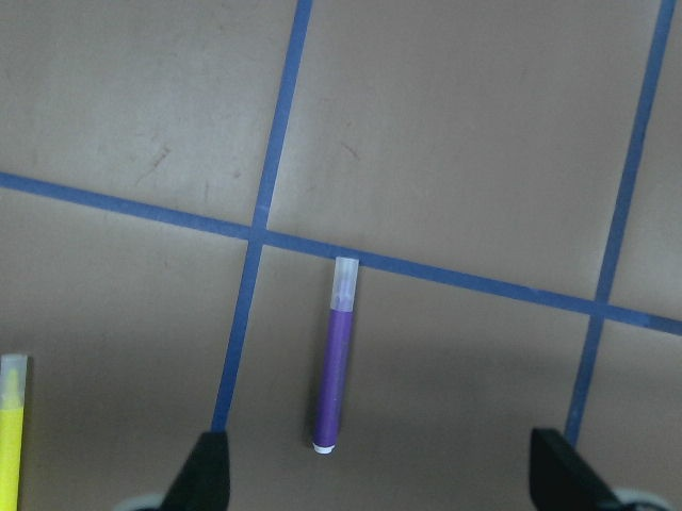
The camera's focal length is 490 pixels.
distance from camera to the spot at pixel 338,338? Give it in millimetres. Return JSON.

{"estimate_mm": 328}

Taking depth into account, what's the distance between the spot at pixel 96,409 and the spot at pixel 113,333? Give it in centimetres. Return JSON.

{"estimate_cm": 5.4}

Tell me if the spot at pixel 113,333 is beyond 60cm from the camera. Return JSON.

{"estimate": false}

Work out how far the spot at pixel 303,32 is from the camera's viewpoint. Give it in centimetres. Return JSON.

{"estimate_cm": 33.3}

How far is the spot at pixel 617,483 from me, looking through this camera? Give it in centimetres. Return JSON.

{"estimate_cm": 34.1}

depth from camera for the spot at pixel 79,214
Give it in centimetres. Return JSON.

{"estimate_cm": 33.6}

